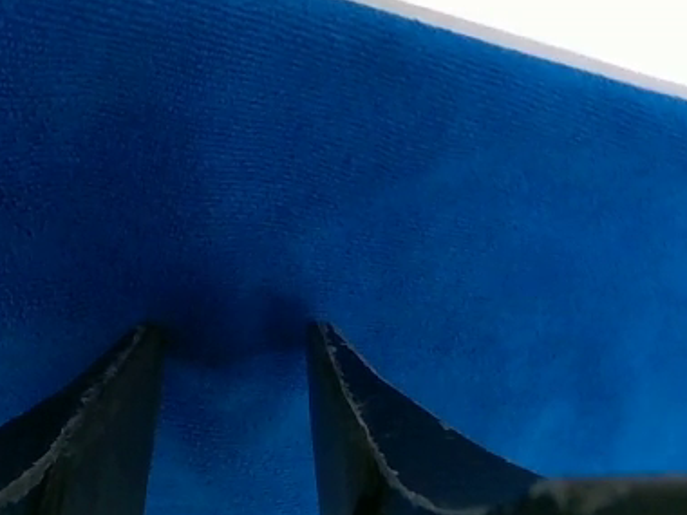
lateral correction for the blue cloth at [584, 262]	Right
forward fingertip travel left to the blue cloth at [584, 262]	24 millimeters
